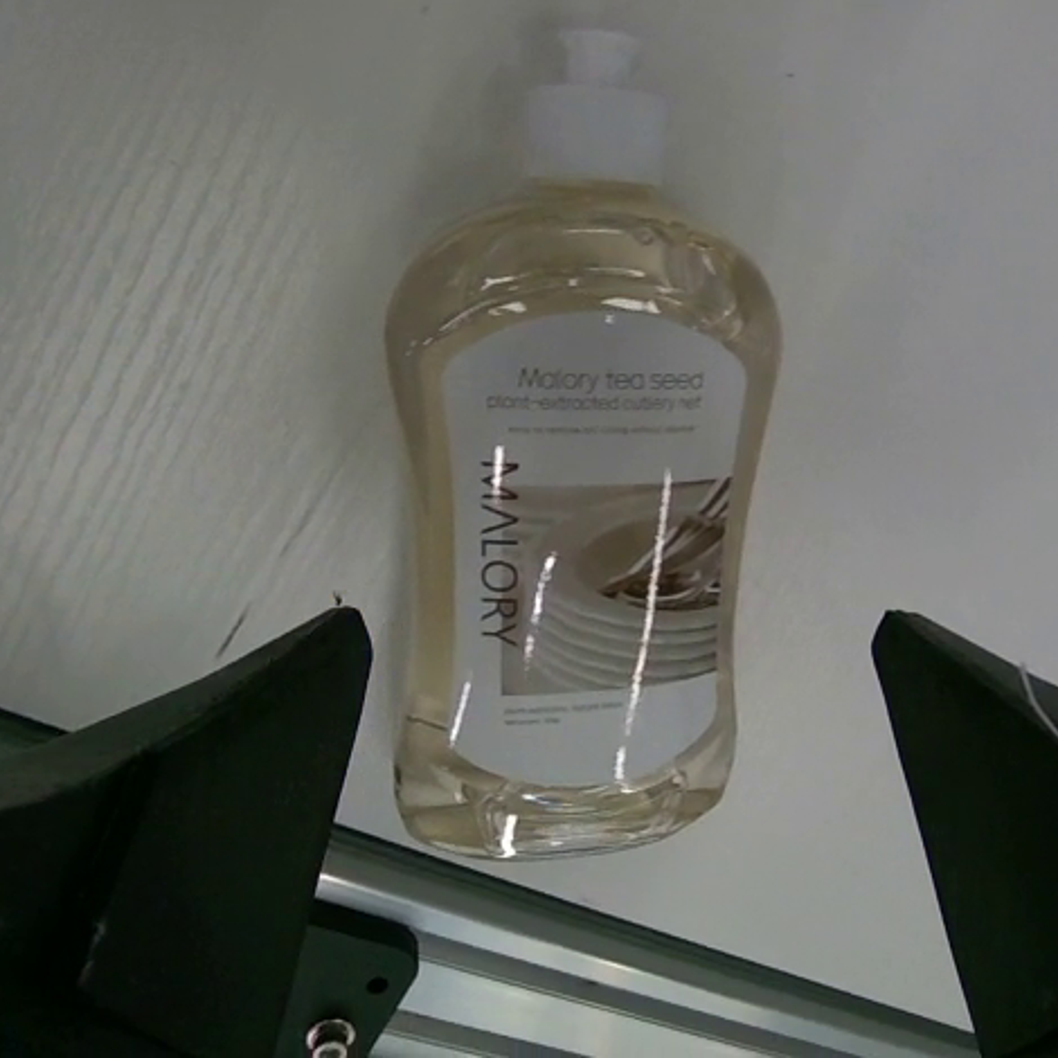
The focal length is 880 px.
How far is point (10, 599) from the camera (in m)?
0.212
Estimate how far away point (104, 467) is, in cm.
20.9
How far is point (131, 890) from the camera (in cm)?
8.1
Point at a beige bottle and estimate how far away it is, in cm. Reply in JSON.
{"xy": [586, 343], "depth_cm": 18.0}
